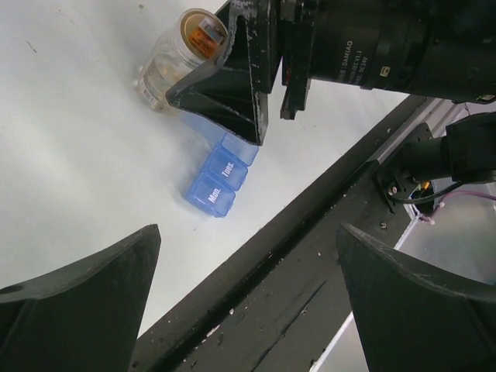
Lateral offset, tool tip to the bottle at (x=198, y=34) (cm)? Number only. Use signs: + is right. -3.5
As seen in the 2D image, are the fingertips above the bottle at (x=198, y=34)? no
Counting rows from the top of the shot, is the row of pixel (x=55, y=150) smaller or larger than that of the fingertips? smaller
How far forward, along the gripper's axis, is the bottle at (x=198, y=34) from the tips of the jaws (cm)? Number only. 14.0
